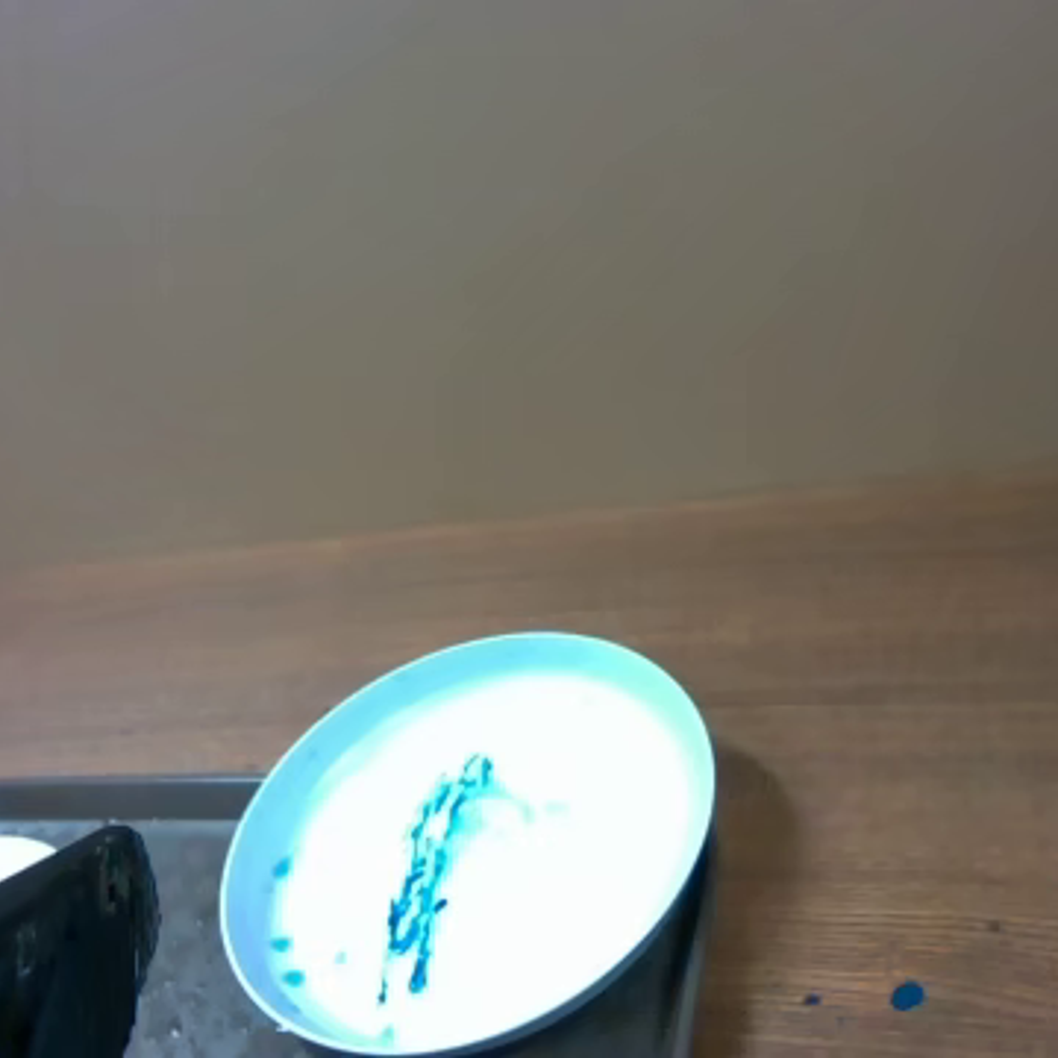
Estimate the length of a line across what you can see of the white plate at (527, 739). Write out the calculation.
True size ≈ 18.0 cm
Edge pixels: (251, 992), (688, 700)
Size in pixels = √((688 - 251)² + (992 - 700)²) = 526 px
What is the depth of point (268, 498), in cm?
70.4
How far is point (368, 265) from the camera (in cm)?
60.6
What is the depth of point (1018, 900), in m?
0.30
